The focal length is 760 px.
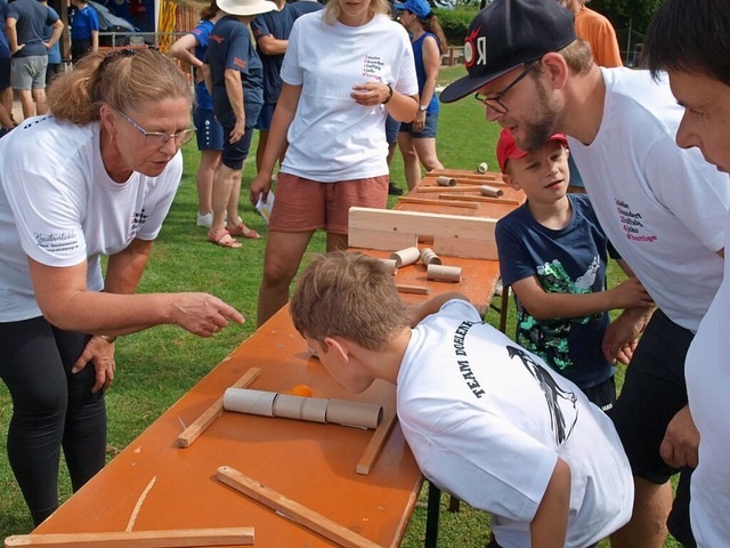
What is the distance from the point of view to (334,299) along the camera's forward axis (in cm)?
199

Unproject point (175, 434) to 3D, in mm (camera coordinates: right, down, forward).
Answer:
(-497, 420, 1993)

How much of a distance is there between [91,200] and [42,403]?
2.26ft

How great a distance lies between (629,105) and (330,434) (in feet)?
3.90

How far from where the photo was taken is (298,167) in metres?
3.84

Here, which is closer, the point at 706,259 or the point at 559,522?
the point at 559,522

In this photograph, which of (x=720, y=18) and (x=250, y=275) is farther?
(x=250, y=275)

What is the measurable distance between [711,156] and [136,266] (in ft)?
7.25

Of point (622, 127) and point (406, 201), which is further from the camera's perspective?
point (406, 201)

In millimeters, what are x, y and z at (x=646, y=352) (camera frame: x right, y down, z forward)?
(918, 255, 2484)

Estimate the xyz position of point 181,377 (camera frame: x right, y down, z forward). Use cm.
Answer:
(-107, 60, 444)

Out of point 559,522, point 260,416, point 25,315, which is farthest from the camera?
point 25,315

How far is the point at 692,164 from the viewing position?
6.08 ft

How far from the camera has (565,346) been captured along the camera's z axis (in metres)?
2.78

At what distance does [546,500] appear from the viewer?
5.73ft

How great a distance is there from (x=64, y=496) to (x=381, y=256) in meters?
1.77

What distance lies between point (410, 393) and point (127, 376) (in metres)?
3.03

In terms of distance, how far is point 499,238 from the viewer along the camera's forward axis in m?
2.80

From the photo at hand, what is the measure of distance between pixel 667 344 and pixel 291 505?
1.37m

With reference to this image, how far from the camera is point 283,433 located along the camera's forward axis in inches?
79.3

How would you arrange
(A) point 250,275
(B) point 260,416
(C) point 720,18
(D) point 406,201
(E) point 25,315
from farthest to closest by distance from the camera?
(A) point 250,275 → (D) point 406,201 → (E) point 25,315 → (B) point 260,416 → (C) point 720,18

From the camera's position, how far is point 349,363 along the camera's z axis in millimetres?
2027

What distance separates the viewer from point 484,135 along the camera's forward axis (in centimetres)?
1444
